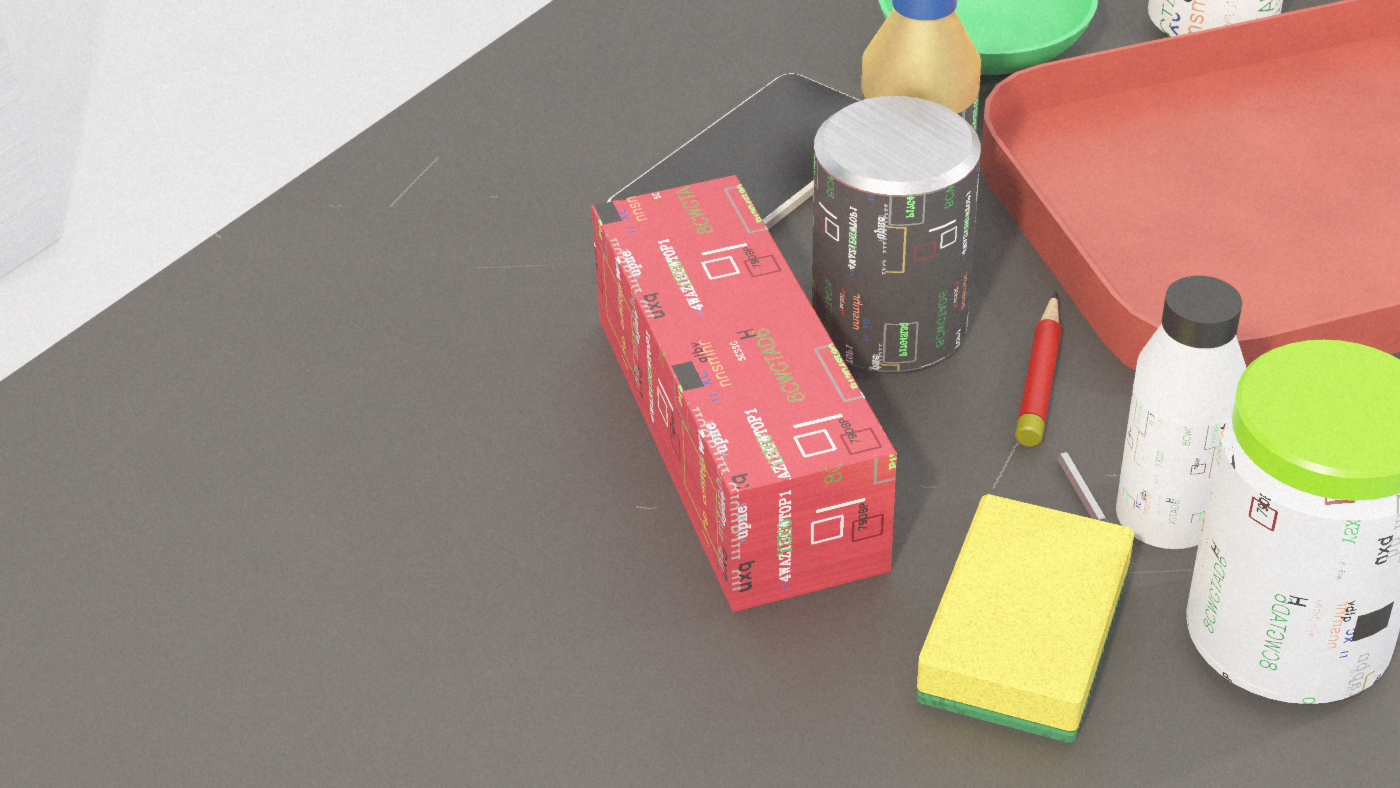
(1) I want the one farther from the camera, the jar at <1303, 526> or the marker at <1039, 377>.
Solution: marker
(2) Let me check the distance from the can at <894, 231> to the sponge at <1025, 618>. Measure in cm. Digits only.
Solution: 19.0
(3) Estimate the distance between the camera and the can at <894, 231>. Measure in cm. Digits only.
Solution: 95.1
